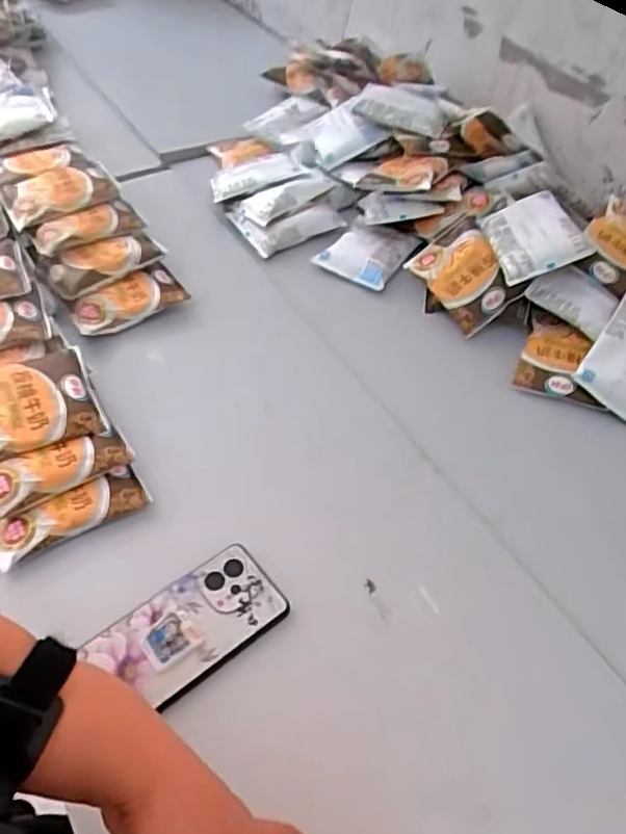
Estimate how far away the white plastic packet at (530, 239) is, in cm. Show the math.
Edges: (501, 270), (585, 232)
Actual span ≈ 10.4 cm
Span in pixels = √((585 - 501)² + (270 - 232)²) = 92 px
Focal length ≈ 650 px
Depth = focal length · actual span / span in pixels = 650 · 10.4 / 92 = 73.5 cm
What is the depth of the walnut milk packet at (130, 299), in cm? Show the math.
Edges: (75, 327), (176, 279)
Actual span ≈ 12.5 cm
Span in pixels = √((176 - 75)² + (327 - 279)²) = 112 px
Depth = focal length · actual span / span in pixels = 650 · 12.5 / 112 = 72.5 cm
